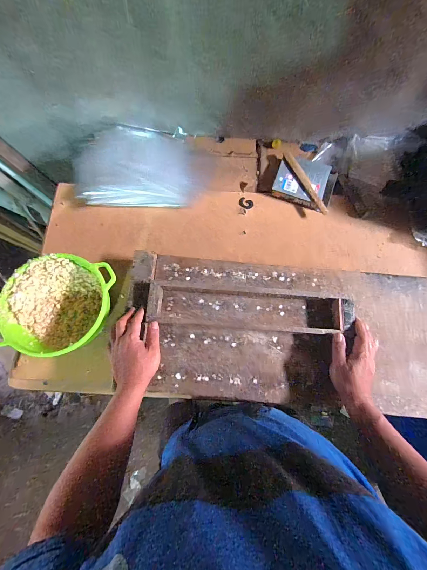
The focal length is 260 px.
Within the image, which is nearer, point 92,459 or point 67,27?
point 92,459

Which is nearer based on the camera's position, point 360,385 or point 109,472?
point 109,472

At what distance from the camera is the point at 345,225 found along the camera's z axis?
696 millimetres

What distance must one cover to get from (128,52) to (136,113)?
15.2 centimetres

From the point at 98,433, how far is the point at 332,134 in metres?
0.92

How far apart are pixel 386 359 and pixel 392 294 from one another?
144 millimetres

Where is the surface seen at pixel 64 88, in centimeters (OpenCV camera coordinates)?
(-37.9, -49.9, 65.7)

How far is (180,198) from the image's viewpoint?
2.286ft

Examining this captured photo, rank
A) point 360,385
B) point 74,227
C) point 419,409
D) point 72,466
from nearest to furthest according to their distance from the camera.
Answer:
1. point 72,466
2. point 360,385
3. point 419,409
4. point 74,227

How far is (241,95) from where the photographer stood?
655 mm

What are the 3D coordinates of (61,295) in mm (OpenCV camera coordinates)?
(-349, 24, 593)

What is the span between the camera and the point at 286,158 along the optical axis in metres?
0.75

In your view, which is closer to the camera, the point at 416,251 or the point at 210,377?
the point at 210,377

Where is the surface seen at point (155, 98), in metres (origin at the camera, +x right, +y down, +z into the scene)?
(-0.154, -0.496, 0.687)

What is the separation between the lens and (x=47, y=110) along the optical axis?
0.72 metres

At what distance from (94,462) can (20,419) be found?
4.680 feet

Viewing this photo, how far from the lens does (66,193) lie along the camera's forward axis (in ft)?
2.22

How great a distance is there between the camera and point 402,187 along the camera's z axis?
65.4 centimetres

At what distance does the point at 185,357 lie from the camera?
544mm

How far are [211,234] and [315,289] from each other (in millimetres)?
292

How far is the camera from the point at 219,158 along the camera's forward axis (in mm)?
750

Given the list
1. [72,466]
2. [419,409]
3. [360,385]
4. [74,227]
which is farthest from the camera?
[74,227]

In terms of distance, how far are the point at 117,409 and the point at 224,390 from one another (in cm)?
20.5
